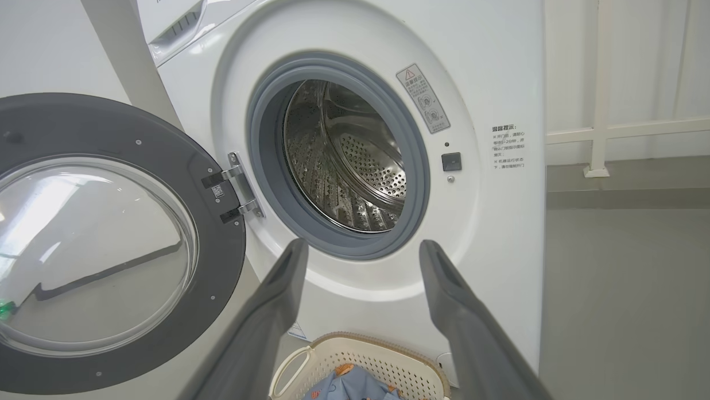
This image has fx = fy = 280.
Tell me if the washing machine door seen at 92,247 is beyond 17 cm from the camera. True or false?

True.

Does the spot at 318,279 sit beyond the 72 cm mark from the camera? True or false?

False.

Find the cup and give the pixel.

Not in the image.

